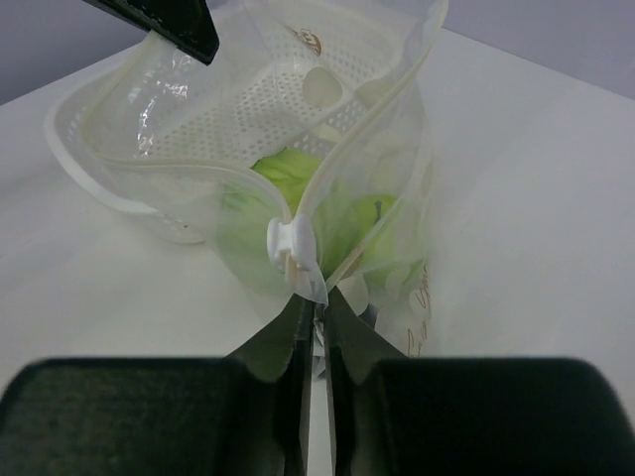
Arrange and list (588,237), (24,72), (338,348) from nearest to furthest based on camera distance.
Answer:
(338,348) → (588,237) → (24,72)

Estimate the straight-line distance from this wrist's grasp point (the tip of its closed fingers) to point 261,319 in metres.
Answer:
0.20

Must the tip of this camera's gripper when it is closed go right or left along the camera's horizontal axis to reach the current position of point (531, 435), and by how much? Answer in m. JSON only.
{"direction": "right", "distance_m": 0.018}

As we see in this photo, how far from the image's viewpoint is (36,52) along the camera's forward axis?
574mm

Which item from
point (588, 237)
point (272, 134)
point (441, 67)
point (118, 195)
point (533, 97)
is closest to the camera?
point (118, 195)

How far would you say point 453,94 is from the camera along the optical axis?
0.50 m

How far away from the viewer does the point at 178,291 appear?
353mm

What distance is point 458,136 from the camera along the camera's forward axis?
0.45m

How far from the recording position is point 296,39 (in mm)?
485

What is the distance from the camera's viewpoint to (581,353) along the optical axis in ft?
0.98

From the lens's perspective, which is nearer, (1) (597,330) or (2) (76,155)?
(1) (597,330)

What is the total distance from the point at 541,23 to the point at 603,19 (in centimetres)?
7.0

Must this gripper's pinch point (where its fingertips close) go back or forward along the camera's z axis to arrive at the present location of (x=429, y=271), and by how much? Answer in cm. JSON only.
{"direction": "forward", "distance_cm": 20.1}

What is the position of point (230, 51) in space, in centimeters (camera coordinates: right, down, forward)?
(-11.0, -23.1, 46.7)

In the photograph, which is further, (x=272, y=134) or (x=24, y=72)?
(x=24, y=72)

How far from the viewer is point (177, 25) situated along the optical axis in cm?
18.0

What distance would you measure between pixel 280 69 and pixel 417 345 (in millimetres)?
377

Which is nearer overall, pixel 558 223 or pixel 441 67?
pixel 558 223

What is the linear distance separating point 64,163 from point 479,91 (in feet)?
1.55

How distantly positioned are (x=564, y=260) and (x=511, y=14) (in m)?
0.36

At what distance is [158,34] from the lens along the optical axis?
0.18 metres

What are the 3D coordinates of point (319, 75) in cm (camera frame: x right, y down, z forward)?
(-0.2, -20.9, 48.6)

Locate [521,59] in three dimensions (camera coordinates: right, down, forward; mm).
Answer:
(276, -252, 531)

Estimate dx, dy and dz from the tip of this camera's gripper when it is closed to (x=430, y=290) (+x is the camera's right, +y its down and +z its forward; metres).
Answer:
(0.096, 0.022, 0.189)

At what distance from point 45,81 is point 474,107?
636 millimetres

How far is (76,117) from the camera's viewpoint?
0.40 metres

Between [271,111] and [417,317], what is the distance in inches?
11.75
